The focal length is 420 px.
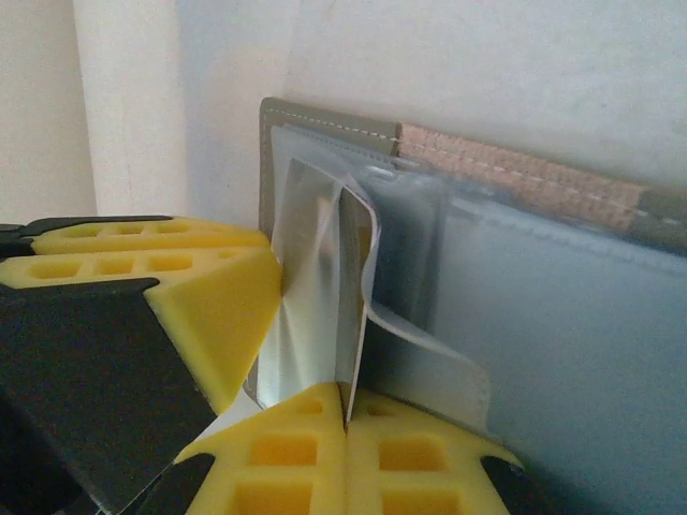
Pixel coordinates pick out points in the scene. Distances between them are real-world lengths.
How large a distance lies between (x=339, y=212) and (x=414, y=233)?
2.0cm

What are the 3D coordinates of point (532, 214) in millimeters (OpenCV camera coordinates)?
(29, -7, 63)

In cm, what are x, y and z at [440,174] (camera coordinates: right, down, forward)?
(1.8, -1.5, 7.5)

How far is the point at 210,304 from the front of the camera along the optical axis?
0.090 metres

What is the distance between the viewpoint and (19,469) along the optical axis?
0.300 ft

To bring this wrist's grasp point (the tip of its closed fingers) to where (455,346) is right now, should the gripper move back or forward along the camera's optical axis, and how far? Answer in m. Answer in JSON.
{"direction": "back", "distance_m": 0.020}

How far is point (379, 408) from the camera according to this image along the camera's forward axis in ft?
0.265

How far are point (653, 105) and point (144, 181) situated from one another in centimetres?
28.2

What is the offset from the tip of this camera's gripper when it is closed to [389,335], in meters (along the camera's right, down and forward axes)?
(0.009, -0.017, -0.006)

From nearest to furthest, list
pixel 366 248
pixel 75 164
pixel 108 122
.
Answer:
pixel 366 248, pixel 108 122, pixel 75 164

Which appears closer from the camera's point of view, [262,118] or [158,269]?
[158,269]

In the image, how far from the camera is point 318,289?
105 mm

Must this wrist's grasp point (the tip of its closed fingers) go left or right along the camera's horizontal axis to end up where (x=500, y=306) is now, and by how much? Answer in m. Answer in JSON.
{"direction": "right", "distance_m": 0.024}

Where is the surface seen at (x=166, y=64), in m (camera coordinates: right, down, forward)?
(-0.085, -0.094, 0.204)

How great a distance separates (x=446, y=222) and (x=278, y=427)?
4.5 centimetres

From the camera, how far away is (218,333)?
9.2 centimetres

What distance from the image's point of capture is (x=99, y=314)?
79mm

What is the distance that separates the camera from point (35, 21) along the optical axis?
0.447 meters

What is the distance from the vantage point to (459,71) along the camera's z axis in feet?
0.235

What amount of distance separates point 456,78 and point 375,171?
0.023 metres

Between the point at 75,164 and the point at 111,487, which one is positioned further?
the point at 75,164

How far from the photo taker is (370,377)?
0.093m

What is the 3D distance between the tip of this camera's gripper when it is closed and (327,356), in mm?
13

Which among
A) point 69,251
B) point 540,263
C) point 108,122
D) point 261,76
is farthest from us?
point 108,122

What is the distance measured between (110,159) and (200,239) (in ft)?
1.053
